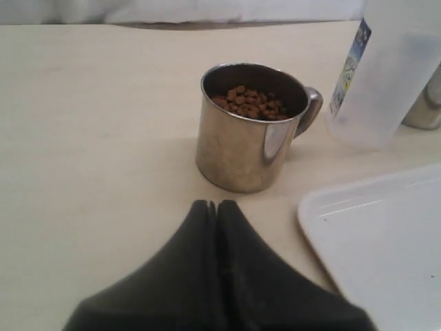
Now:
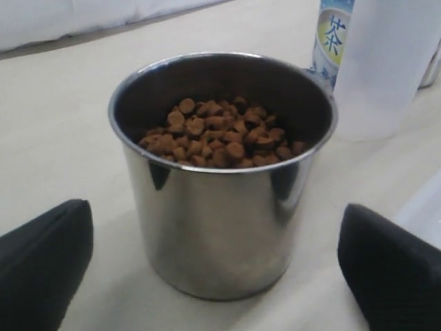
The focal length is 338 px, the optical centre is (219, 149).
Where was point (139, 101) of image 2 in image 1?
[216, 79]
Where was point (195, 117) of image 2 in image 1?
[242, 96]
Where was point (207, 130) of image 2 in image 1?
[245, 103]
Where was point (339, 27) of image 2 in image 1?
[351, 69]
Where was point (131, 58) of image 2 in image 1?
[224, 50]
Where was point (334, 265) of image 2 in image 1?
[291, 197]
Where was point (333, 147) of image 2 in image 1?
[330, 144]
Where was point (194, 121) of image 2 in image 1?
[240, 97]
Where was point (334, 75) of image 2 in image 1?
[342, 98]
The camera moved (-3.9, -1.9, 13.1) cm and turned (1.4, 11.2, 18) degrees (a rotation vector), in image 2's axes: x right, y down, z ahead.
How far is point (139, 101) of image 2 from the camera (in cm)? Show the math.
Same point in image 1: (216, 79)
Lens distortion: small
Corrected for the turn = (216, 79) rotated by (-1.4, -11.2, -18) degrees = (129, 101)
Shift in x = 129 − 139 = -10 px
Pixels from centre = 129 − 219 = -90 px
Depth = (focal length × move right − pixels from centre × move ahead) / shift = (338 × (-3.9) − (-90) × 13.1) / (-10) = (-1318.2 − (-1179)) / (-10) = -139.2 / (-10) = 13.9 cm
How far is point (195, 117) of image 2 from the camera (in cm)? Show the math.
Same point in image 1: (242, 96)
Lens distortion: small
Corrected for the turn = (242, 96) rotated by (-1.4, -11.2, -18) degrees = (160, 110)
Shift in x = 160 − 195 = -35 px
Pixels from centre = 160 − 219 = -59 px
Depth = (focal length × move right − pixels from centre × move ahead) / shift = (338 × (-3.9) − (-59) × 13.1) / (-35) = (-1318.2 − (-772.9)) / (-35) = -545.3 / (-35) = 15.6 cm
